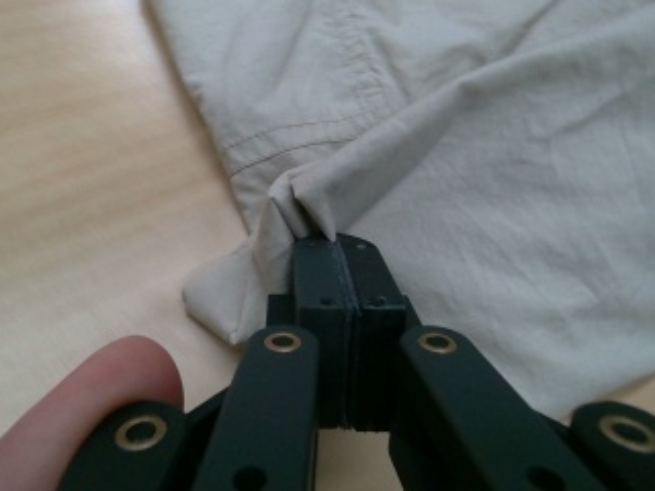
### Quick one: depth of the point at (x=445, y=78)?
The depth of the point at (x=445, y=78) is 167mm.

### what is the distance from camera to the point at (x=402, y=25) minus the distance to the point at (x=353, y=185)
With the point at (x=353, y=185) set to zero depth, the point at (x=402, y=25) sits at 48mm.

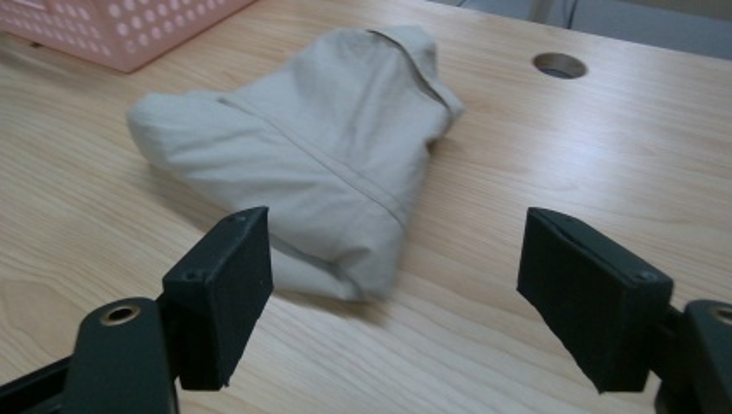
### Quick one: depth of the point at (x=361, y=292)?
The depth of the point at (x=361, y=292) is 189mm.

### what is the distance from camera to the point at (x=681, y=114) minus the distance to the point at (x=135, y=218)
With the point at (x=135, y=218) set to zero depth, the point at (x=681, y=114) sits at 74mm.

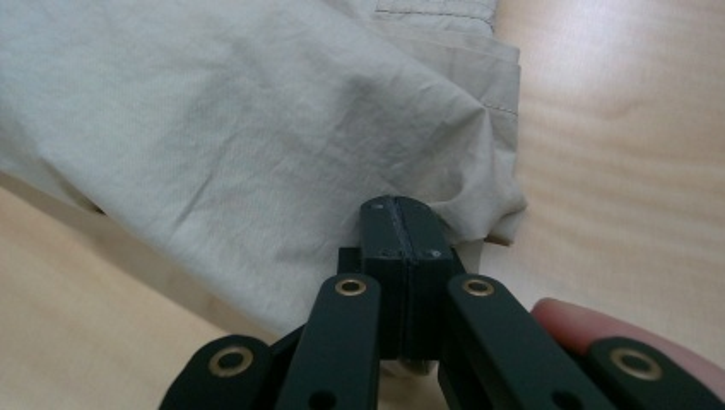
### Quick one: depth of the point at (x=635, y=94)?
The depth of the point at (x=635, y=94) is 140mm.

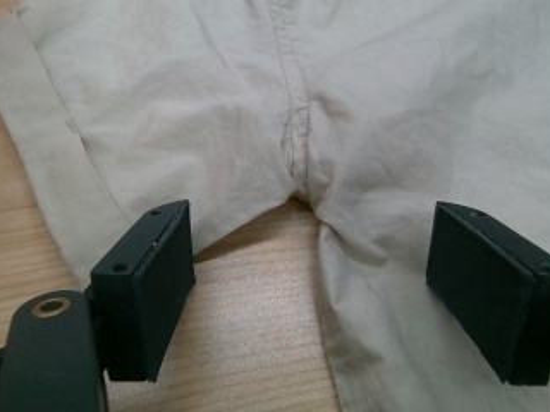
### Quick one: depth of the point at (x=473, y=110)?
The depth of the point at (x=473, y=110) is 132mm.

